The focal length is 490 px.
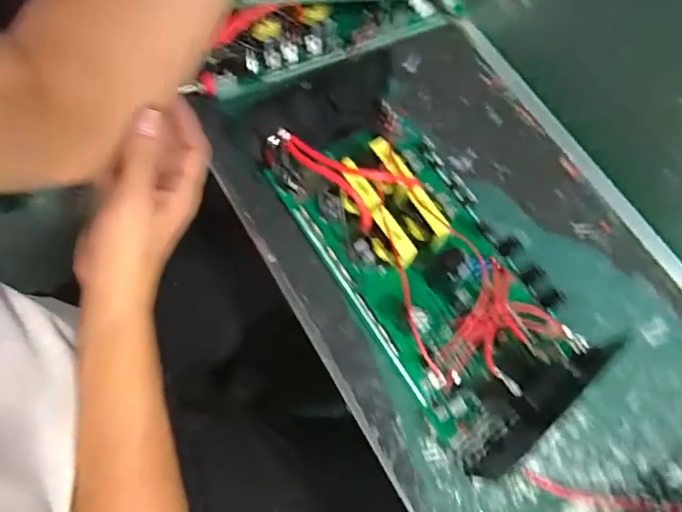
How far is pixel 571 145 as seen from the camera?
0.455 meters

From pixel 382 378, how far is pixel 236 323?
262 mm

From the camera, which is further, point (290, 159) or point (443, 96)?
point (443, 96)

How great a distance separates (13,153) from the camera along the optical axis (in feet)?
0.928

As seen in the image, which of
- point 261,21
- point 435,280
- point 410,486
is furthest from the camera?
point 261,21

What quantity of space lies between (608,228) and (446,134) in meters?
0.156

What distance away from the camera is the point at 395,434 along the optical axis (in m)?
0.356

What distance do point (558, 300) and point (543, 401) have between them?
0.085 meters

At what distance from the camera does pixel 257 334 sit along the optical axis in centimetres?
58.1

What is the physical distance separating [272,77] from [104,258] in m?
0.243

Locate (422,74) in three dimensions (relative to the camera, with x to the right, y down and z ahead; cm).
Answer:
(7.4, -16.7, 47.4)

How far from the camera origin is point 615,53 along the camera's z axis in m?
0.886

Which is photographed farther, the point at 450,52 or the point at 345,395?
the point at 450,52

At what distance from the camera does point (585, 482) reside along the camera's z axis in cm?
34.8

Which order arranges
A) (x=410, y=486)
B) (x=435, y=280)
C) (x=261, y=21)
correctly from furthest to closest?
(x=261, y=21) > (x=435, y=280) > (x=410, y=486)

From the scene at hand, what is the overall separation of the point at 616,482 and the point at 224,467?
1.116ft

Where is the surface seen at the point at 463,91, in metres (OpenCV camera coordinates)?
(0.110, -0.148, 0.463)

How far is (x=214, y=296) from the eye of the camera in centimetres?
57.4

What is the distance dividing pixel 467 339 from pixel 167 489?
9.12 inches

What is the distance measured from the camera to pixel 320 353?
38.1cm

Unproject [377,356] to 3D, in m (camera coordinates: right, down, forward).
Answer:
(0.028, 0.078, 0.375)

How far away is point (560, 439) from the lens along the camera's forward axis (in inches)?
14.05

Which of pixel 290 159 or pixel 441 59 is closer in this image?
pixel 290 159
